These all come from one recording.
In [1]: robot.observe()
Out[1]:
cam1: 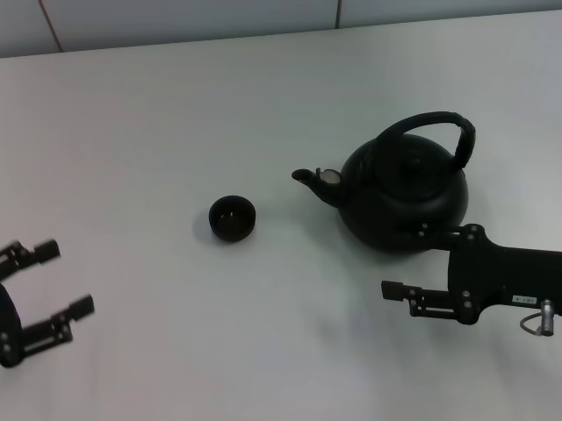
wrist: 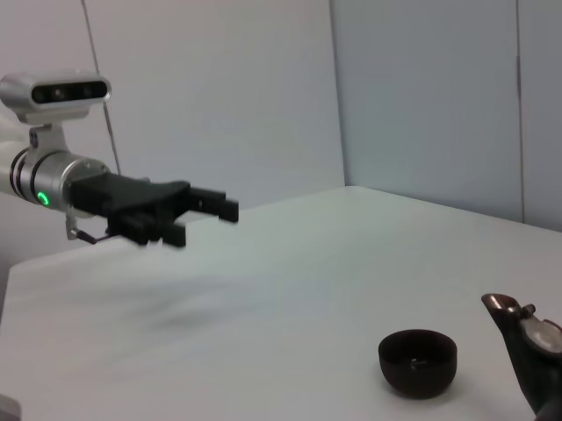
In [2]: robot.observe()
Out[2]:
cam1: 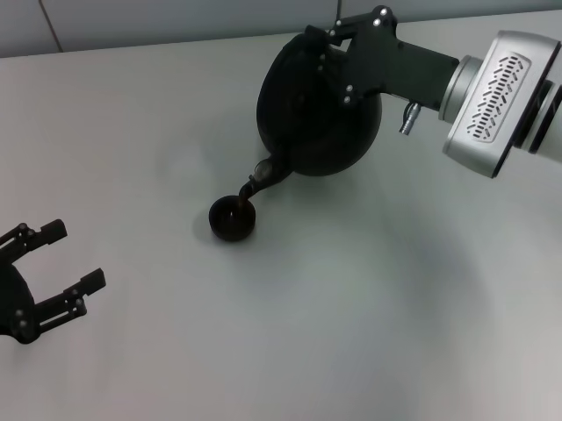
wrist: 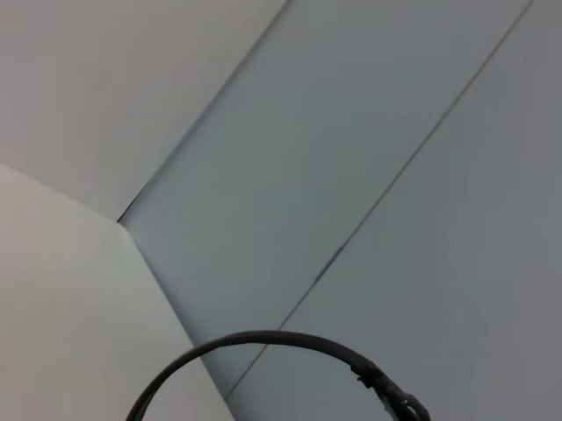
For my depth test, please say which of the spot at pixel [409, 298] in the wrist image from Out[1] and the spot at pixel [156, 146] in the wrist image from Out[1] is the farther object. The spot at pixel [156, 146] in the wrist image from Out[1].
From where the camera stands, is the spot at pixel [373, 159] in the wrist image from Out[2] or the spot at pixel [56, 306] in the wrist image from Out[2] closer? The spot at pixel [56, 306] in the wrist image from Out[2].
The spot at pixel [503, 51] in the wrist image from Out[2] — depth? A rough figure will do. 532mm.
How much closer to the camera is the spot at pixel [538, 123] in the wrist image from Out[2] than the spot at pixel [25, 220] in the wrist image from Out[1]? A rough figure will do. 301mm.
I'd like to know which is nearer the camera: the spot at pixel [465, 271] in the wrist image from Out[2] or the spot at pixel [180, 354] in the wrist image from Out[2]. The spot at pixel [465, 271] in the wrist image from Out[2].
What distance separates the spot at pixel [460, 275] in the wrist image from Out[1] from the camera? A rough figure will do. 538mm.
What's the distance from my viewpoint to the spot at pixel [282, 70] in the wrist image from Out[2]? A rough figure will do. 739mm.
